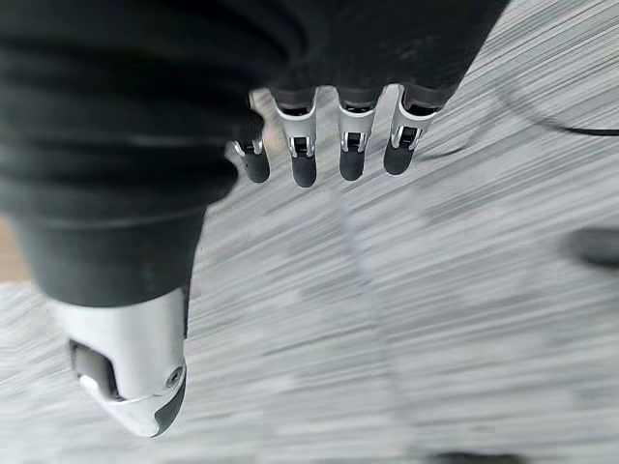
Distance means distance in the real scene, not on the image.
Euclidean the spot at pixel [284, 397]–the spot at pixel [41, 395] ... 134.1 centimeters
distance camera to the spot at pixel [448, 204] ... 56.2 centimeters
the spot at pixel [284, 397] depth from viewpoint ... 75.2 centimeters
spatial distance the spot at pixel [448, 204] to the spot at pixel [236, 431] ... 77.9 centimeters
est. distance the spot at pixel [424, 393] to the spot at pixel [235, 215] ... 59.1 centimeters
